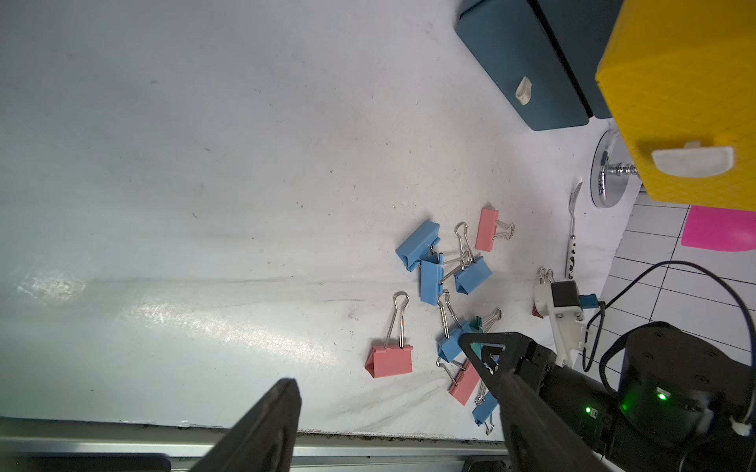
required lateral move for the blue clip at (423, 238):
right
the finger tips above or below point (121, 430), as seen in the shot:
above
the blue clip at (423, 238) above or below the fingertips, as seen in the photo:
above
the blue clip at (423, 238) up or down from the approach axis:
down
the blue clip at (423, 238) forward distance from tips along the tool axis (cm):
18.4
